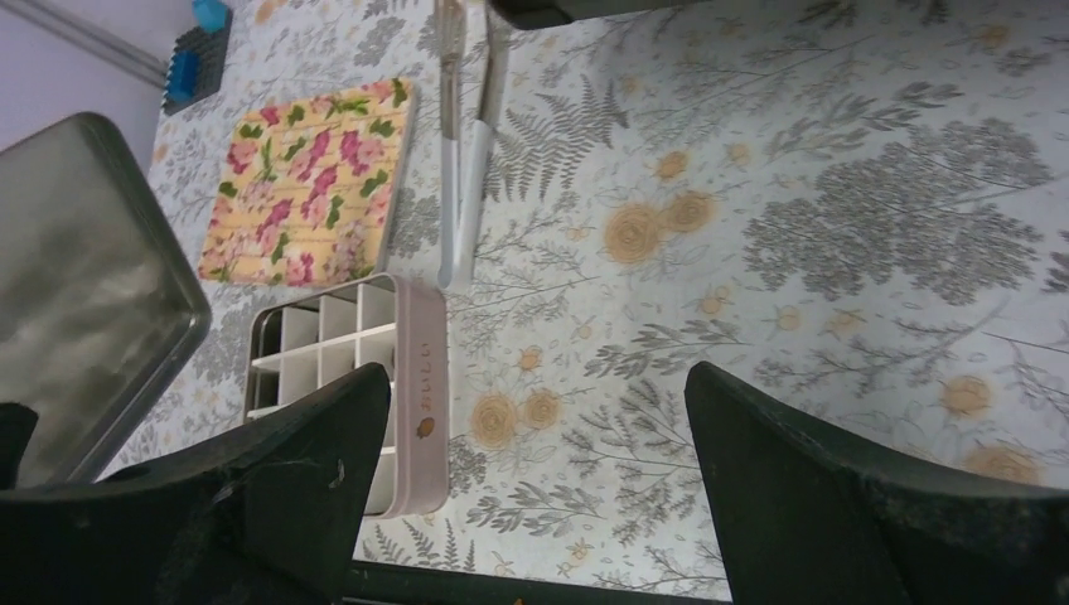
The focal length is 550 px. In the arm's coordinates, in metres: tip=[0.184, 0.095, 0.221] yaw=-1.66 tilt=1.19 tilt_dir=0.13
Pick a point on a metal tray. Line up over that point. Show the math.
Metal tray: pixel (105, 311)
Where the gripper would land: (715, 416)
Gap right in the picture: about -0.317 m
Gap up in the picture: about 0.063 m
Picture right, in the arm's axes = (cos(yaw), sin(yaw)) = (cos(-1.66), sin(-1.66)) = (-0.089, -0.996)
Picture up, in the arm's axes = (-sin(yaw), cos(yaw)) = (0.996, -0.089)
Move = gap right * picture right + gap up * picture up = -0.317 * (-0.089, -0.996) + 0.063 * (0.996, -0.089) = (0.091, 0.310) m
Target = tip + move = (0.184, 0.095) + (0.091, 0.310) = (0.275, 0.405) m
Distance to move = sqrt(0.091^2 + 0.310^2) = 0.323 m
Lined up to begin with (within 0.02 m)? 0.323 >= 0.02, so no
